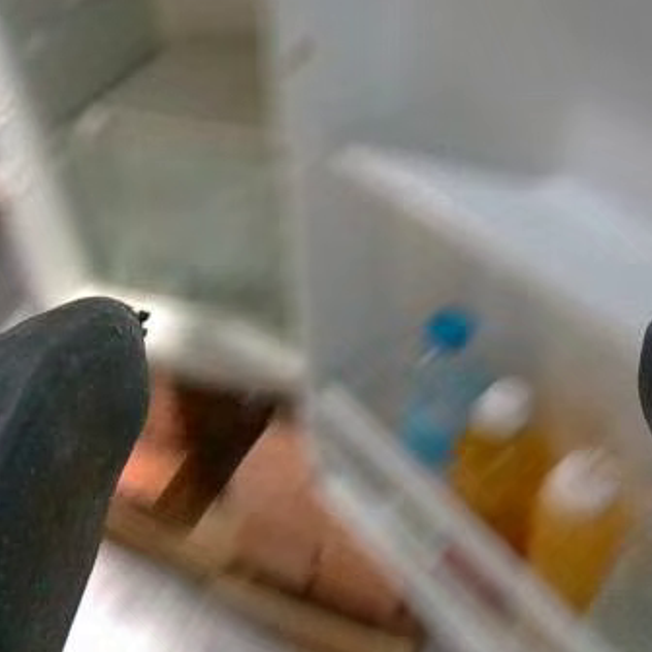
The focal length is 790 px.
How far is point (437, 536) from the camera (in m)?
0.591
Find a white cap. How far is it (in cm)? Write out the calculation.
Position in the image: (503, 410)
Edges: (481, 432), (529, 384)
Span in pixels = sqrt((529 - 481)^2 + (432 - 384)^2) = 68 px
Actual span ≈ 4.4 cm
Depth = focal length * actual span / span in pixels = 790 * 4.4 / 68 = 51.1 cm
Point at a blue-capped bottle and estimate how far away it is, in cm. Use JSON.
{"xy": [447, 377], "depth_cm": 55.1}
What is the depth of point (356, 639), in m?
0.846
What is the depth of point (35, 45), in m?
0.823
